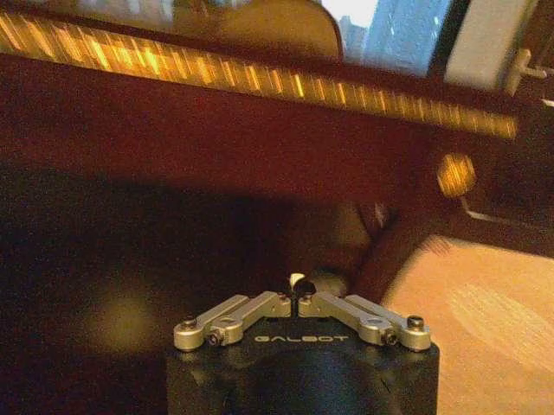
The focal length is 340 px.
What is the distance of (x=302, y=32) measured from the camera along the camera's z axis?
157.3cm

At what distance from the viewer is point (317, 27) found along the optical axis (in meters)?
1.586
